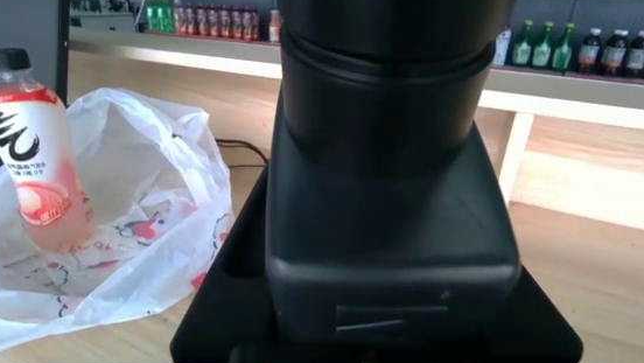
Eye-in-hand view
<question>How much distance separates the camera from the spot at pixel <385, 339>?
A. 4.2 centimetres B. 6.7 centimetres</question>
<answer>B</answer>
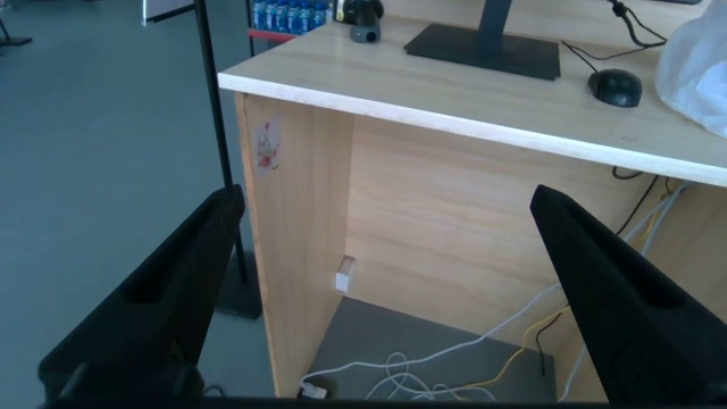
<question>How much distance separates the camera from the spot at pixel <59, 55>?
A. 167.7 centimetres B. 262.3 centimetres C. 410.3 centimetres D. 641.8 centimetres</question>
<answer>B</answer>
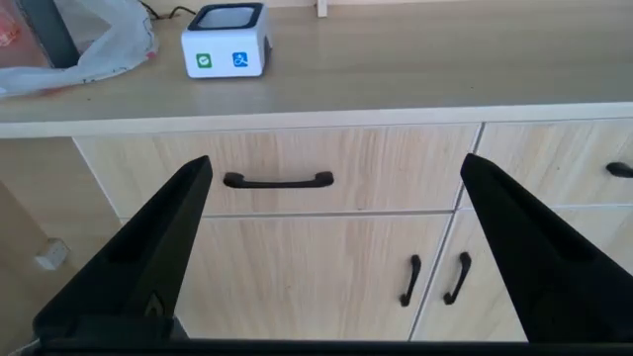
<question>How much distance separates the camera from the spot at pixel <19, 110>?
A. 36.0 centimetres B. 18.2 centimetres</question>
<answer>A</answer>
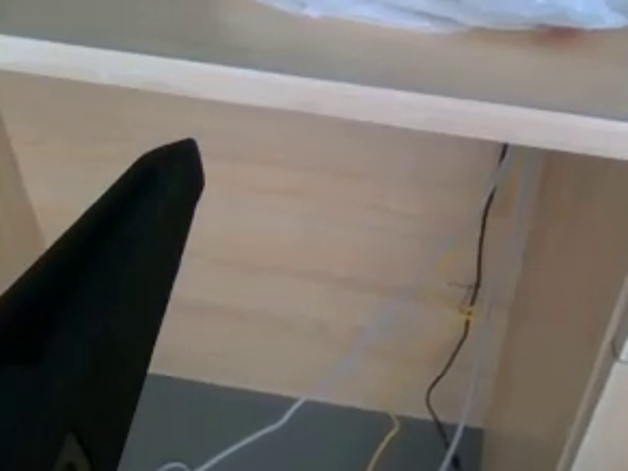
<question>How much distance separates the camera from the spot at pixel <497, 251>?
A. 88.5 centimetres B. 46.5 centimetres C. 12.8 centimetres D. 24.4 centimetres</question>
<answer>A</answer>
